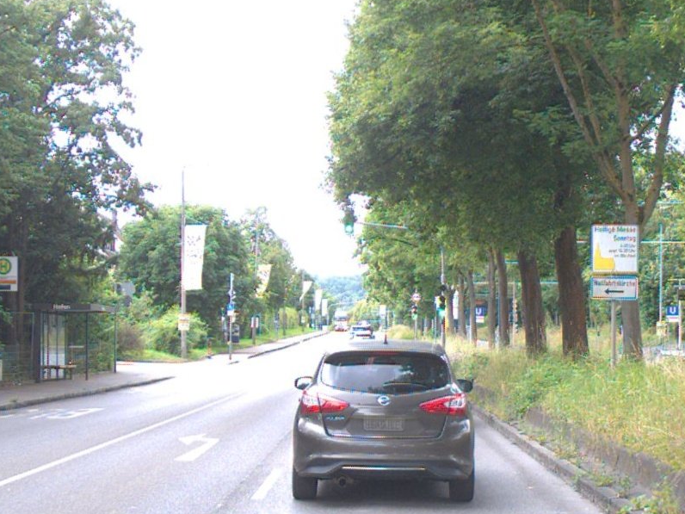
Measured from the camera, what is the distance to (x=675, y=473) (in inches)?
476

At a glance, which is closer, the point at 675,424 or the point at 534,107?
the point at 675,424

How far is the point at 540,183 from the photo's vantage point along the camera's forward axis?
99.4 feet

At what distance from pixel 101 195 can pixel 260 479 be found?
3253 cm

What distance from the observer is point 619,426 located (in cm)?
1562

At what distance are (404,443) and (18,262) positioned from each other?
28130 mm

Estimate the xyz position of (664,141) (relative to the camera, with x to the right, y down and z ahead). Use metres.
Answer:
(5.98, -2.04, 25.66)

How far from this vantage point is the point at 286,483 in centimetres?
1480

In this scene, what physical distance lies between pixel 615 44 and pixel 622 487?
11446 mm

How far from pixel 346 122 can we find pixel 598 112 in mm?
5373

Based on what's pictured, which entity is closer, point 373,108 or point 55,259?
point 373,108

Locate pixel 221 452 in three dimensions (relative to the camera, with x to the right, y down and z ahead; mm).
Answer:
(-1633, 2512, 18733)

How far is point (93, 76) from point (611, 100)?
22.2m

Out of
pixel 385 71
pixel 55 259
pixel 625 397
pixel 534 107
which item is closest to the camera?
pixel 625 397

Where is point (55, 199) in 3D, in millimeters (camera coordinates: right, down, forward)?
(-9798, -1868, 48230)

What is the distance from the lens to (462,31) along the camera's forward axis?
74.1 ft

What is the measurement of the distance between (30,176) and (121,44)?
784 centimetres

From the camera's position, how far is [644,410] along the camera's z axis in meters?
14.4

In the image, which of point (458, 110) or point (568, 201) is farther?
point (458, 110)

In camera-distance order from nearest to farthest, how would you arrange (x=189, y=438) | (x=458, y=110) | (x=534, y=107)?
(x=189, y=438), (x=534, y=107), (x=458, y=110)

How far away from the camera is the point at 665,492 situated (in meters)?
11.2

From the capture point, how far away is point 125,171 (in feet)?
142

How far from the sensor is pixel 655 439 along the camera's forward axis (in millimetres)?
13509
